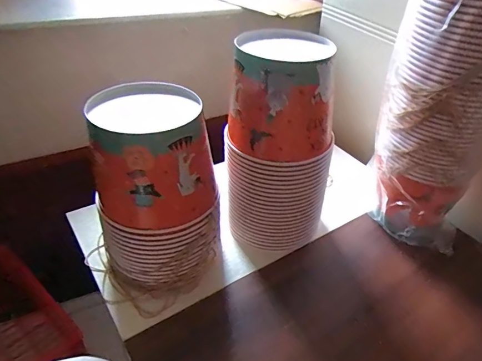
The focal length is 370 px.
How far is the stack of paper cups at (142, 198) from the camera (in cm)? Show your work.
Opposite edges: (125, 83), (159, 314)
Physical size: about 31.1 cm
Size in the image = sqrt((159 - 125)^2 + (314 - 83)^2) = 233 px
Depth = focal length * physical size / size in the image = 370 * 31.1 / 233 = 49.4 cm
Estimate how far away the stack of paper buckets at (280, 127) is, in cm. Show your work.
Opposite edges: (281, 28), (277, 251)
Physical size: about 33.5 cm
Size in the image = sqrt((281 - 277)^2 + (251 - 28)^2) = 223 px
Depth = focal length * physical size / size in the image = 370 * 33.5 / 223 = 55.6 cm
